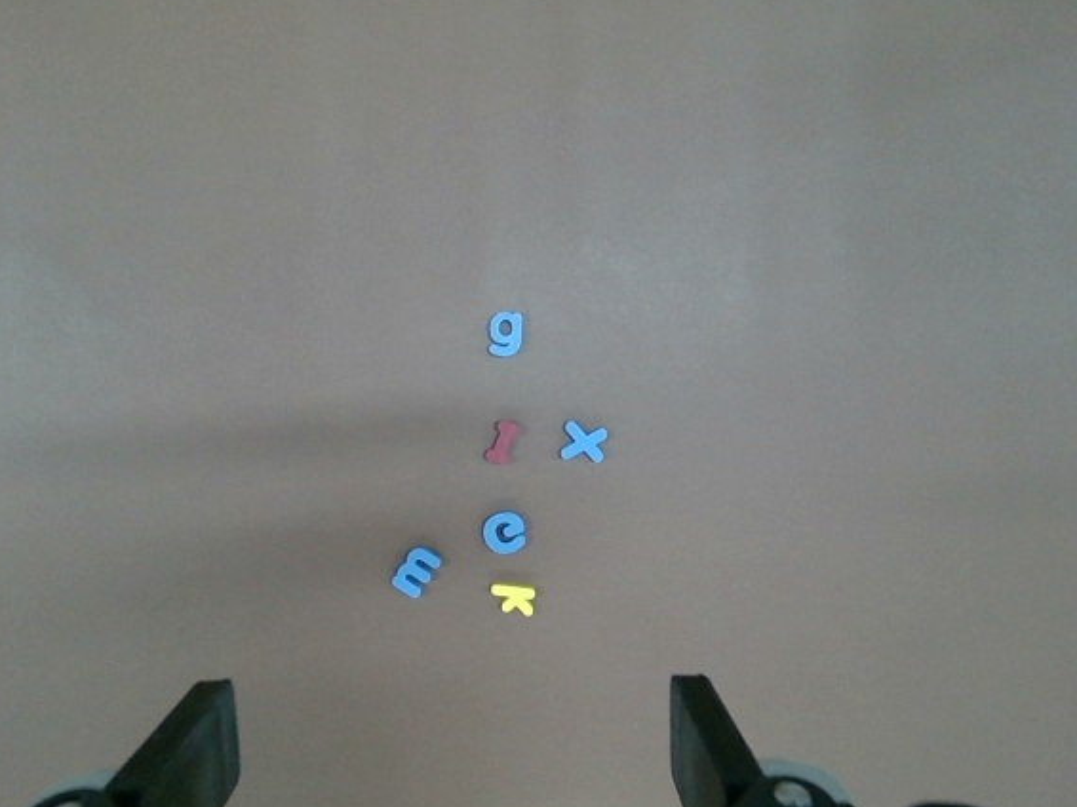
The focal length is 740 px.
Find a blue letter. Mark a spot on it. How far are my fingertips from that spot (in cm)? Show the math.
Where the fingertips would meet: at (455, 688), depth: about 16.4 cm
Blue letter: at (421, 560), depth: about 55.7 cm
Forward = object depth - fingertip depth = 55.7 - 16.4 = 39.3 cm
Right of the fingertips: about -5.2 cm
Down from the fingertips: about 4.7 cm
Distance = sqrt(forward^2 + right^2 + down^2) = sqrt(39.3^2 + (-5.2)^2 + 4.7^2) = 39.9 cm
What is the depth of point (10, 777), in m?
0.572
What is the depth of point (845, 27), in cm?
52.8
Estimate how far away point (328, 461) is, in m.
0.553
